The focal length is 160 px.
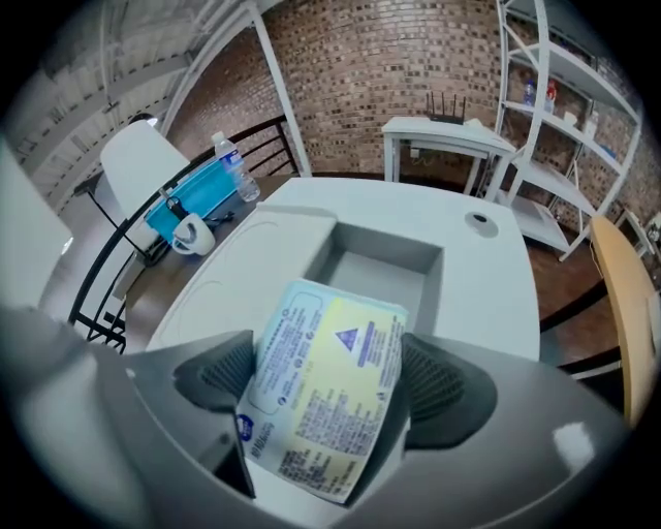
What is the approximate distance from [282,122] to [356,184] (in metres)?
2.246

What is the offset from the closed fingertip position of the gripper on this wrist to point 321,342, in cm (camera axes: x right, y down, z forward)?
(0.2, -0.3, -1.7)

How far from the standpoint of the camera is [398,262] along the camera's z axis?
19.3 cm

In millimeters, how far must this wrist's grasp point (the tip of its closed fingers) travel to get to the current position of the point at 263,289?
70

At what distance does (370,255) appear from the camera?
0.687ft

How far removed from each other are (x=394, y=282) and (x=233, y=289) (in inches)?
7.33

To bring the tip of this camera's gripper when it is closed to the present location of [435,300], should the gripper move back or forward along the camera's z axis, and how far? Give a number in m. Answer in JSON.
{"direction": "forward", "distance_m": 0.020}

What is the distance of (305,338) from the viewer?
92 millimetres

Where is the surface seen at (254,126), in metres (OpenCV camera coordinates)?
(-0.875, -1.565, 1.380)

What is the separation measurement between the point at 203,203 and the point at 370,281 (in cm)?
68.2

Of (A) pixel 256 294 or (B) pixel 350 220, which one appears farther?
(B) pixel 350 220

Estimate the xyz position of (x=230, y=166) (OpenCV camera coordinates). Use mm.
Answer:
(-293, -279, 377)

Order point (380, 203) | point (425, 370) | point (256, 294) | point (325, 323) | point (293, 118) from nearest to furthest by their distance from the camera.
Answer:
point (425, 370) < point (325, 323) < point (256, 294) < point (380, 203) < point (293, 118)

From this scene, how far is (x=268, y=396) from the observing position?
76 millimetres

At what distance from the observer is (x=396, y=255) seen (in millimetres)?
185

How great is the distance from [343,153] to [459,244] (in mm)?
2107

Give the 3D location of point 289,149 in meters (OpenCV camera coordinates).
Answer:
(-0.580, -1.622, 1.955)

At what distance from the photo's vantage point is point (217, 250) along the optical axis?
0.193 metres

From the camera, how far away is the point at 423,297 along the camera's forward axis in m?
0.161

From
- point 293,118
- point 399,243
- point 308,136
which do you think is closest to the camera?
point 399,243

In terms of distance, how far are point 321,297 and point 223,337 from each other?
6.5cm

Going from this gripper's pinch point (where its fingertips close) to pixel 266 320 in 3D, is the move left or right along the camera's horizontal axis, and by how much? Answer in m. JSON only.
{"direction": "left", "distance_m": 0.046}

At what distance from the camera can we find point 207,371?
0.142 ft

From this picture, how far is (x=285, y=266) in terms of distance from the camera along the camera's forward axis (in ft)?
0.499

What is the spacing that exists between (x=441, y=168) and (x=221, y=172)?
1934mm

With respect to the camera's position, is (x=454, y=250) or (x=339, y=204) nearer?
(x=454, y=250)

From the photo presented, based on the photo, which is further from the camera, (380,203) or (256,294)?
(380,203)
